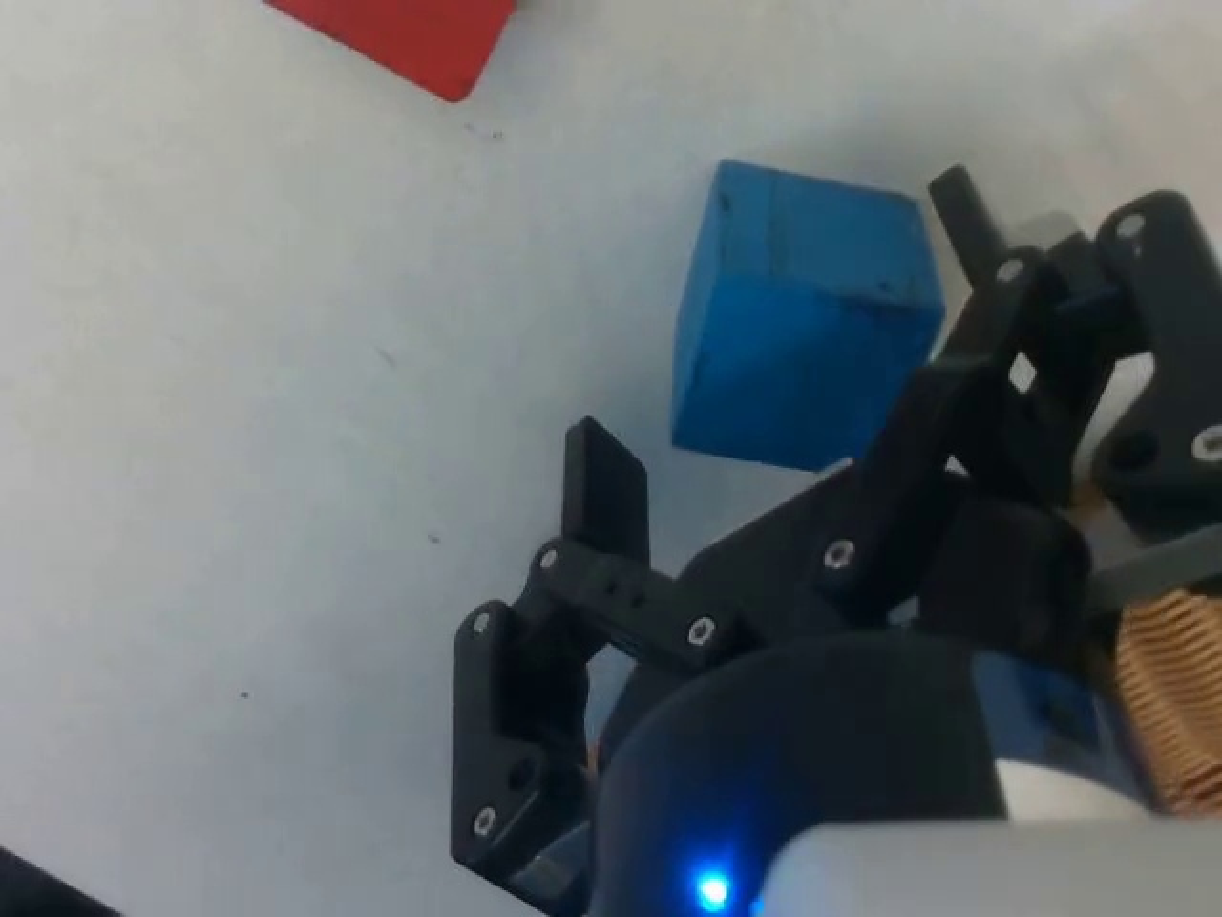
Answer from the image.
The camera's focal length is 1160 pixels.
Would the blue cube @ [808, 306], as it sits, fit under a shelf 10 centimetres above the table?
yes

